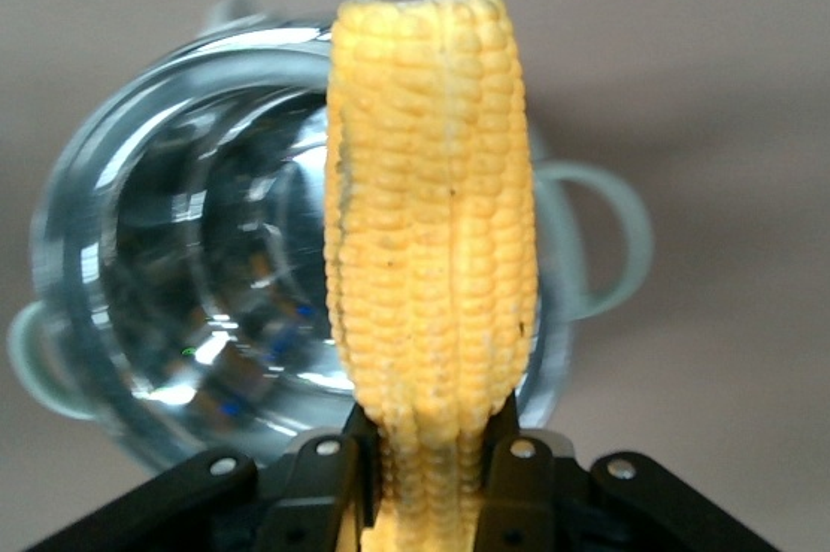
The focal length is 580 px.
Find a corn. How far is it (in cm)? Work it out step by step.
Pixel: (429, 190)
Edges: (328, 278), (535, 268)
Apparent size = sqrt((535 - 328)^2 + (278 - 268)^2) = 207 px
Physical size: about 4.4 cm
Depth = focal length * physical size / apparent size = 580 * 4.4 / 207 = 12.3 cm
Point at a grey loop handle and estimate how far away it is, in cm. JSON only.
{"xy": [599, 179], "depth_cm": 36.7}
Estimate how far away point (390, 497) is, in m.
0.130
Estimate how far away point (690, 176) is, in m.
0.362
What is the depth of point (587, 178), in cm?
36.7
